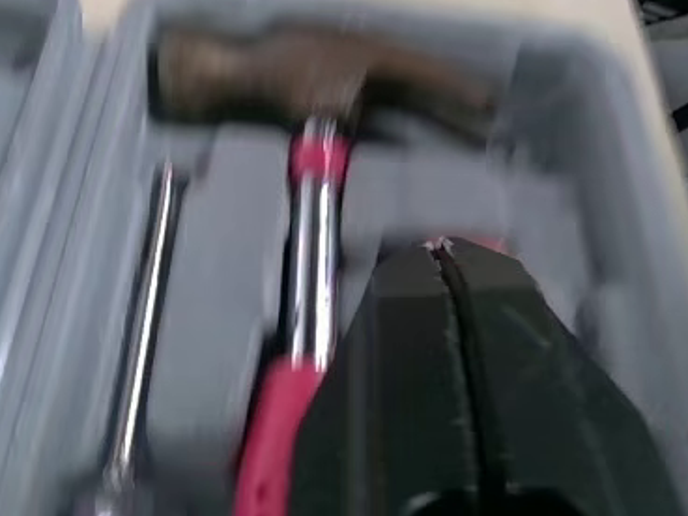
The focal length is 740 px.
> Quick one: depth of the spot at [296, 85]?
Approximately 15.0 centimeters.
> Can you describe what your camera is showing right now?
A blurry close view of a grey plastic case holding a hammer with a pinkish-red grip and a thin shiny metal rod, with my black gripper in front.
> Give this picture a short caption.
Gripper above a hammer in a grey case
> Give me the depth of the spot near [144, 307].
Approximately 12.7 centimeters.
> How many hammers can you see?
One hammer
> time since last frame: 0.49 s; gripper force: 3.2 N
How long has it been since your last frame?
0.49 s
> Distance from camera: which is greater, the spot at [487, 75] or the spot at [219, 249]?
The spot at [487, 75].
